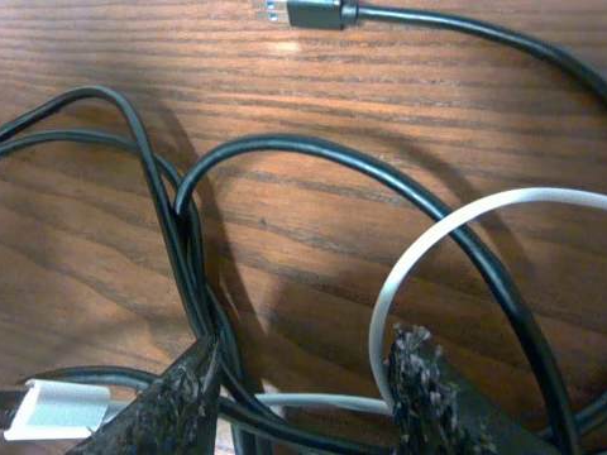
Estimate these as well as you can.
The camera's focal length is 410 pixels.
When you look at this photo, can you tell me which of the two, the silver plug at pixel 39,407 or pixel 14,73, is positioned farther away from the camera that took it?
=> pixel 14,73
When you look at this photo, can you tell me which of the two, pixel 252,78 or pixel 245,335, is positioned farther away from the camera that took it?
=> pixel 252,78
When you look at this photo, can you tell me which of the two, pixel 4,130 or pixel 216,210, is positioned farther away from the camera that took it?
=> pixel 4,130
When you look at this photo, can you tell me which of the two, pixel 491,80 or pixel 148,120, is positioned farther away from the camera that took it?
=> pixel 148,120
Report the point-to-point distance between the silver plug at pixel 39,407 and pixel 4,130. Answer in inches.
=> 5.3
